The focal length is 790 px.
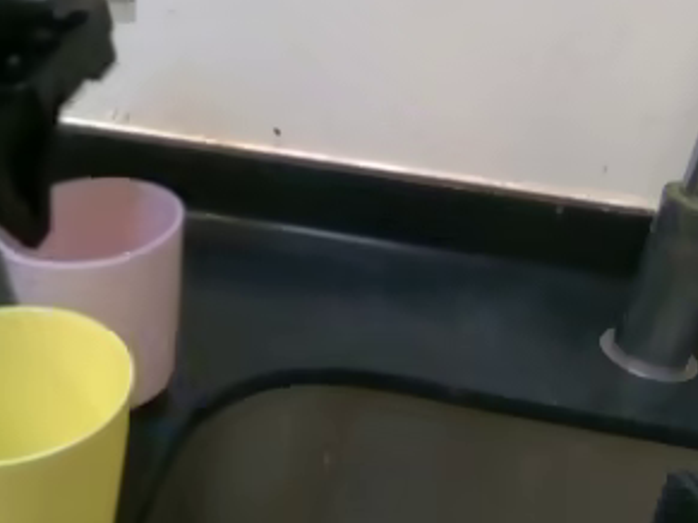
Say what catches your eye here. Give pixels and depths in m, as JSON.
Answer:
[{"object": "faucet", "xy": [694, 274], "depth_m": 0.393}]

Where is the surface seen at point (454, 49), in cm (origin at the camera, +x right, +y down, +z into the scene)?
(6.2, -12.8, 47.5)

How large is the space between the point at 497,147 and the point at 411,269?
9.6 centimetres

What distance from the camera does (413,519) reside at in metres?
0.399

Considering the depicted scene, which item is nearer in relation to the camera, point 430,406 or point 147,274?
point 147,274

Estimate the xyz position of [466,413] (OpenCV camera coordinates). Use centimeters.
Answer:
(5.5, 7.2, 38.5)

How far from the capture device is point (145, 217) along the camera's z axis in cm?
33.9

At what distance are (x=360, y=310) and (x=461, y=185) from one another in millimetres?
117

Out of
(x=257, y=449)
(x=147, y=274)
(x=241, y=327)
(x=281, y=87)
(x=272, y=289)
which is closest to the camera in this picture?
(x=147, y=274)

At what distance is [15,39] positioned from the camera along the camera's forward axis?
0.813 feet

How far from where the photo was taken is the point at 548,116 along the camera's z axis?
1.602 ft

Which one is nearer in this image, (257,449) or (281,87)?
(257,449)

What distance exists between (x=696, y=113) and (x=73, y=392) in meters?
0.392

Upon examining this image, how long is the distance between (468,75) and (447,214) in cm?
8.7

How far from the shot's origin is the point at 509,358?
41.6 cm

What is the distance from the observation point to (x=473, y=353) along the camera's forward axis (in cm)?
41.6

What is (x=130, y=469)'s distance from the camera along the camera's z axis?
30.7 centimetres

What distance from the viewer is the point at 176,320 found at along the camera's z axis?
1.081 ft
